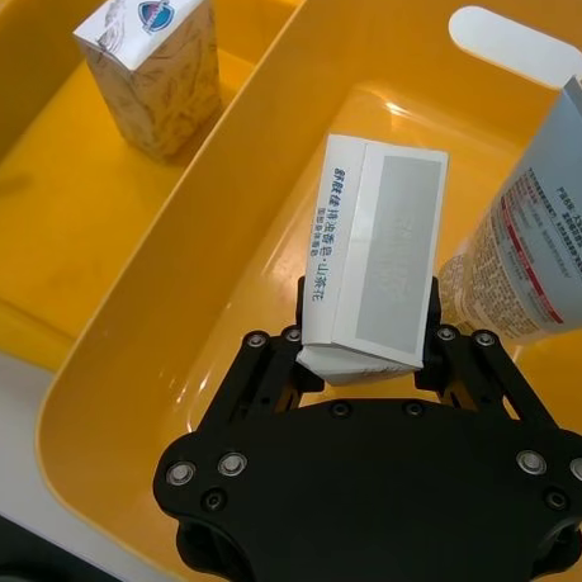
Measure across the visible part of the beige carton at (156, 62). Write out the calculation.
Actual size ≈ 6.6 cm
Edges: (100, 90), (214, 35)
Size in pixels = √((214 - 100)² + (90 - 35)²) = 127 px
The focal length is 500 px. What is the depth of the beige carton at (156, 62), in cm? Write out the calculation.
Depth = focal length · actual size / size in pixels = 500 · 6.6 / 127 = 26.0 cm
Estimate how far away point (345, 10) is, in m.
0.264
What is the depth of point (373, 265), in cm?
15.3
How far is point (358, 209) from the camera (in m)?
0.156
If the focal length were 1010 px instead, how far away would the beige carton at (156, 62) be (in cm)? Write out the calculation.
Depth = focal length · actual size / size in pixels = 1010 · 6.6 / 127 = 52.5 cm
